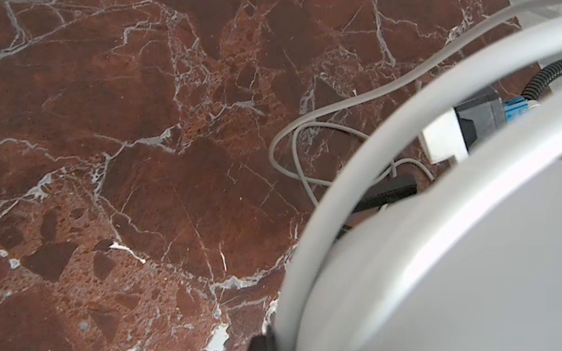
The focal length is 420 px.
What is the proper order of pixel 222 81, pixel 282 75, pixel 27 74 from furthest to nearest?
1. pixel 282 75
2. pixel 222 81
3. pixel 27 74

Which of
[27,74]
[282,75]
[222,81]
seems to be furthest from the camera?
[282,75]

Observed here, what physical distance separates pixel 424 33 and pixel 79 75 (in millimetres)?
389

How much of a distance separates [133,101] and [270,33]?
148 millimetres

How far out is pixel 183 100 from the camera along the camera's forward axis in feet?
1.16

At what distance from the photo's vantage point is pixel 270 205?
1.227 feet

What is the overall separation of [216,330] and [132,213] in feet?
0.34

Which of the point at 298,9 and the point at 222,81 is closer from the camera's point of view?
the point at 222,81

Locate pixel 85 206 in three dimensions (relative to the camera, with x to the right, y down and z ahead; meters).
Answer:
(-0.140, 0.019, 0.308)

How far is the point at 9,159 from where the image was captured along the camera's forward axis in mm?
291

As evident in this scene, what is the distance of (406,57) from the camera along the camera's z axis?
0.48 metres

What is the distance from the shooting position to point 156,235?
12.88 inches

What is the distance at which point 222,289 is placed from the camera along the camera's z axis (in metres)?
0.34

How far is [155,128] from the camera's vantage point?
339 millimetres

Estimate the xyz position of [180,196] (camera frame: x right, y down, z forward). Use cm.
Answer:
(-8.0, 1.4, 34.0)

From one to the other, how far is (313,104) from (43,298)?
0.26 m

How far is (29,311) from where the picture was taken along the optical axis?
0.937 feet

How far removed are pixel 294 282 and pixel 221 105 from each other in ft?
0.95

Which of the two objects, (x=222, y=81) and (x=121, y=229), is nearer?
(x=121, y=229)

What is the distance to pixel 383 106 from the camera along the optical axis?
452mm

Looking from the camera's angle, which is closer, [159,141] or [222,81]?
[159,141]

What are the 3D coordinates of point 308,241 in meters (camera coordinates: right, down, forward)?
(0.006, 0.013, 0.092)

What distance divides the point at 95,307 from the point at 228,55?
0.704 ft
